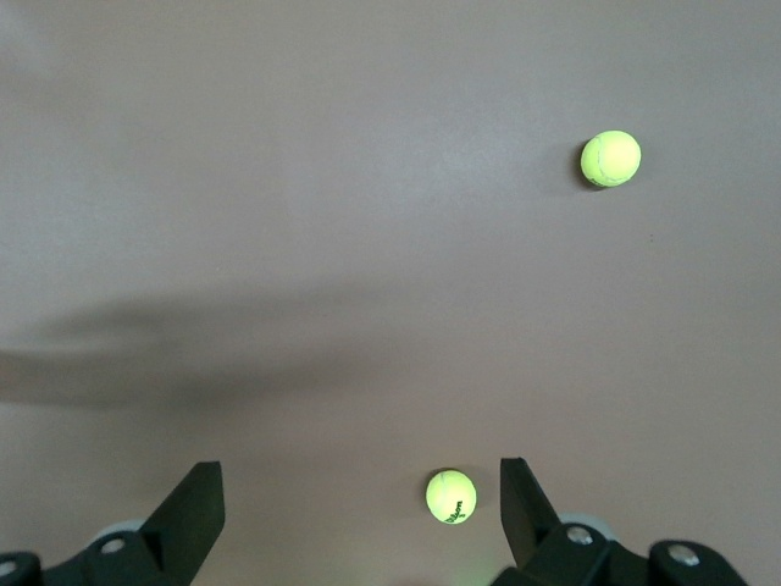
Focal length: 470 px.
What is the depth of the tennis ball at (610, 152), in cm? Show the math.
Physical size ≈ 6.4 cm
Endpoints: (610, 131), (610, 186)
Size in pixels = 186 - 131 = 55 px
Distance from the camera = focal length · physical size / size in pixels = 470 · 6.4 / 55 = 54.7 cm
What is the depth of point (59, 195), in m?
0.607
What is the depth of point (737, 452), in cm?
68.2
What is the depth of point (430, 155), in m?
0.605
